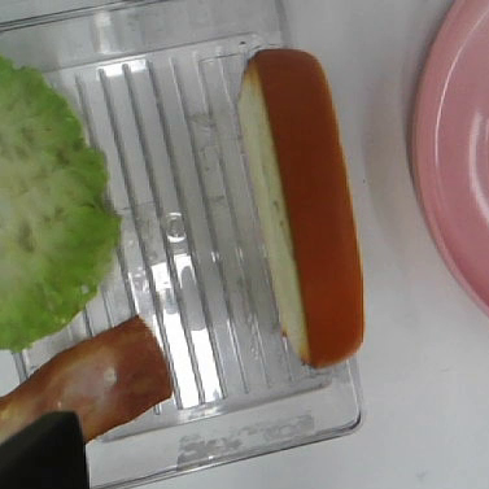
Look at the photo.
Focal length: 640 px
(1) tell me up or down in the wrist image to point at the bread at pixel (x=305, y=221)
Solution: Shift up.
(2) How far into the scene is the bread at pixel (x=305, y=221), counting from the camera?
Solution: Roughly 17.2 cm.
